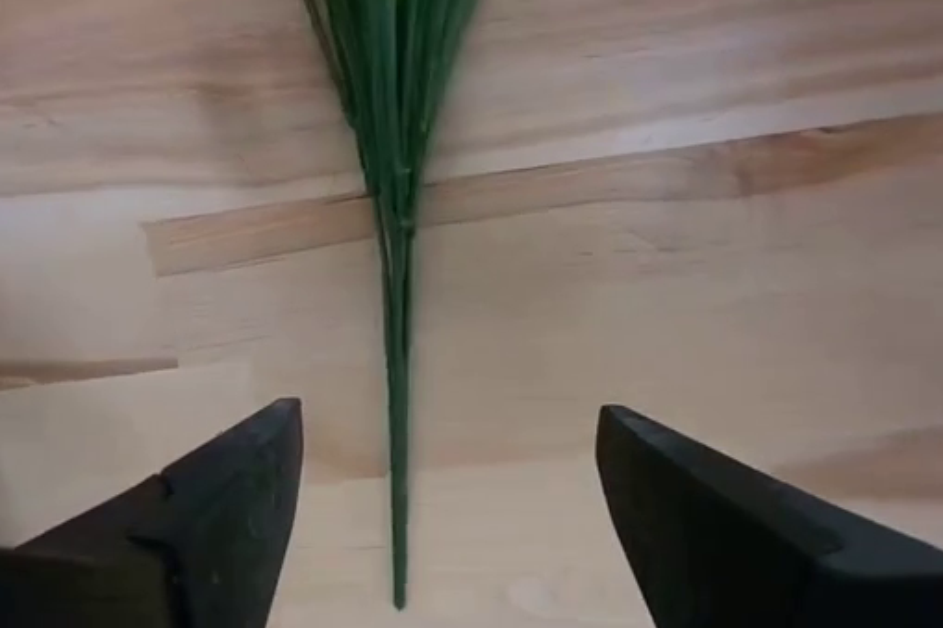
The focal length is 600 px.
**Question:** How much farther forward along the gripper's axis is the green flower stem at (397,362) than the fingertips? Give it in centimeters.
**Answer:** Around 6.8 cm.

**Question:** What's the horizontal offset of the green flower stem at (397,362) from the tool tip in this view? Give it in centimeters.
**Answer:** 1.2 cm left.

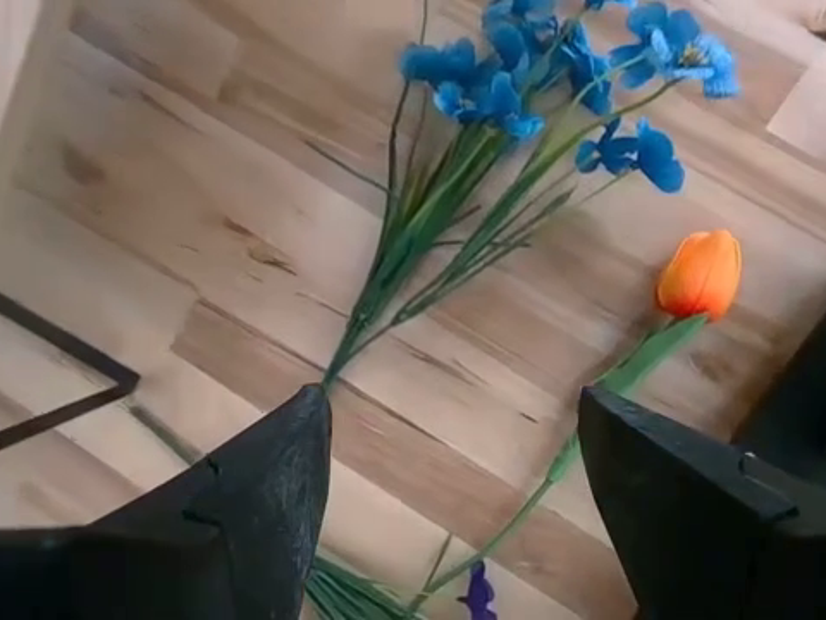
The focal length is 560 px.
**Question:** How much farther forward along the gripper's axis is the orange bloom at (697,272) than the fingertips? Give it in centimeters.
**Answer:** Around 14.5 cm.

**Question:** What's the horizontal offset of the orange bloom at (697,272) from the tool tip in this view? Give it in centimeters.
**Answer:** 11.8 cm right.

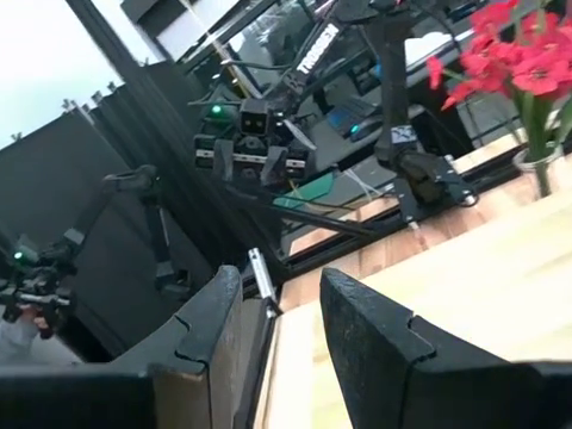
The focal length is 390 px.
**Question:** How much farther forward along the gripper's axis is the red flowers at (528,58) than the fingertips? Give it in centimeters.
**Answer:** Around 27.3 cm.

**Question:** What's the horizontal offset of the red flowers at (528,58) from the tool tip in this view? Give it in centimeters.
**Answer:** 23.7 cm right.

